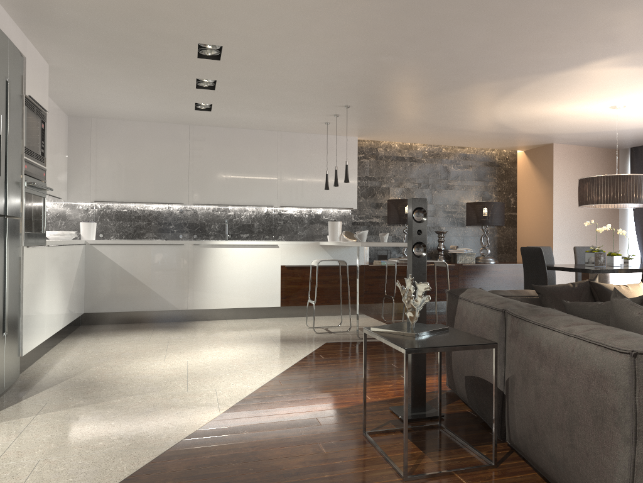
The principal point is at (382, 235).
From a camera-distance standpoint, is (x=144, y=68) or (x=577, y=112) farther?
(x=577, y=112)

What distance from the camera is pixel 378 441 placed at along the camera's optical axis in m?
2.80

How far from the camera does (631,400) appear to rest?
175 centimetres

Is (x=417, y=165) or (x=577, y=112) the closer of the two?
(x=577, y=112)

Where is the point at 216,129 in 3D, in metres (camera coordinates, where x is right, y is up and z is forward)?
(-2.18, 1.40, 7.28)

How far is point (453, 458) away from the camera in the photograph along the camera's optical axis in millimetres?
2599

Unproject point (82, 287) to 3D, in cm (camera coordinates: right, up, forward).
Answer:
(-343, -58, 632)

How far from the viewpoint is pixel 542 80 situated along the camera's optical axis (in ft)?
16.7

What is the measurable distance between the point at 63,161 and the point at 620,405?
6.65 metres

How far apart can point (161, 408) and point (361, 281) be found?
4.38m

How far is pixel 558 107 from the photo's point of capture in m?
6.11

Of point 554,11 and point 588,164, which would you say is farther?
point 588,164

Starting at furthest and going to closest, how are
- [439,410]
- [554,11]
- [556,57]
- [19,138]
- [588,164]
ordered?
[588,164], [556,57], [19,138], [554,11], [439,410]

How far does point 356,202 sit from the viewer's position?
7.91 m

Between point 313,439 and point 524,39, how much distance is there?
10.2 ft

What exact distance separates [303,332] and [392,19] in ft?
11.8

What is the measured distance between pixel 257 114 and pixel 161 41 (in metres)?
2.37

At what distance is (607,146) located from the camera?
8.58m

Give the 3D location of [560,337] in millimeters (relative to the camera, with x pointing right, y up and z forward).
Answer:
(710, -404, 2202)

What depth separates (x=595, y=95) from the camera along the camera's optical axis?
5.60m

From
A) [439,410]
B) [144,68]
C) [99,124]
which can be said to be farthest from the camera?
[99,124]

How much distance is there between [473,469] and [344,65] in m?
3.41

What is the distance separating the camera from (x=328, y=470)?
2.45 meters
